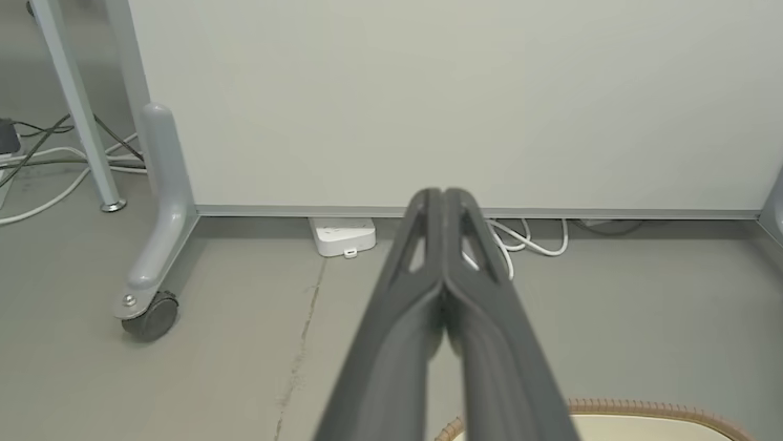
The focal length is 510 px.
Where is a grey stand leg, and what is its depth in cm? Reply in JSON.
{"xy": [147, 306], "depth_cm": 62.7}
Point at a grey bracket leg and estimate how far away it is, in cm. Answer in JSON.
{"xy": [781, 224], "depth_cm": 83.0}
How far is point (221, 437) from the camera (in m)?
0.56
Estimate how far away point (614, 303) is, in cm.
76.4
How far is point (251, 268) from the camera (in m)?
0.77
